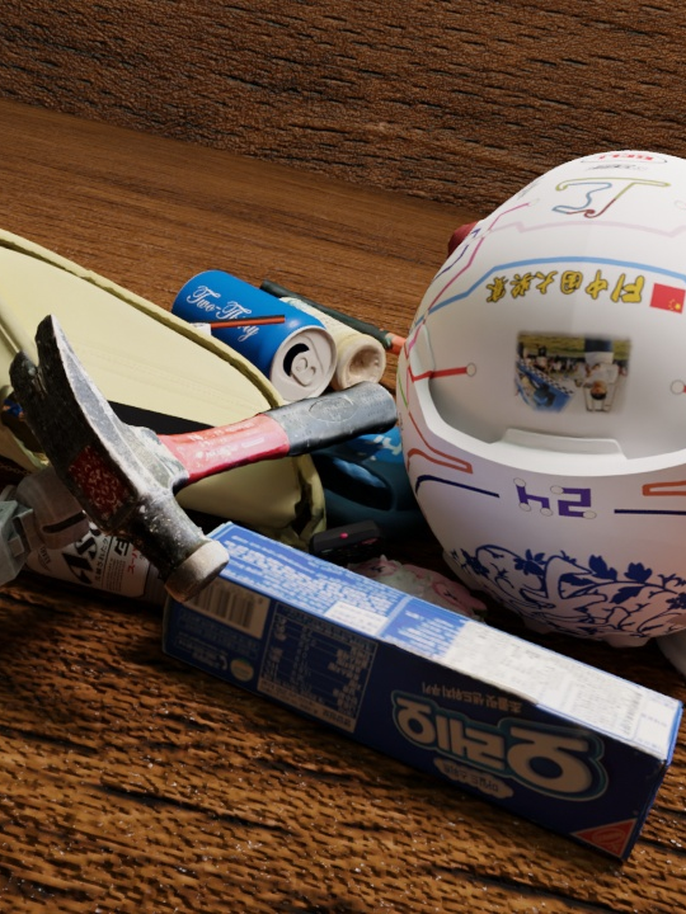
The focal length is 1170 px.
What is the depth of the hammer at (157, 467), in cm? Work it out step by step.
Edge pixels: (165, 587), (389, 393)
Physical span across the line of sight ≈ 15.7 cm
Span in pixels = √((389 - 165)² + (587 - 393)²) = 296 px
Distance = focal length · physical span / span in pixels = 1170 · 15.7 / 296 = 62.1 cm
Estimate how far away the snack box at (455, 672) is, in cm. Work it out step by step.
Edge pixels: (167, 603), (648, 809)
Physical span across the line of sight ≈ 23.6 cm
Span in pixels = √((648 - 167)² + (809 - 603)²) = 523 px
Distance = focal length · physical span / span in pixels = 1170 · 23.6 / 523 = 52.8 cm
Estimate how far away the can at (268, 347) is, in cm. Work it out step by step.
Edge pixels: (190, 278), (329, 385)
Physical span across the line of sight ≈ 14.7 cm
Span in pixels = √((329 - 190)² + (385 - 278)²) = 175 px
Distance = focal length · physical span / span in pixels = 1170 · 14.7 / 175 = 98.3 cm
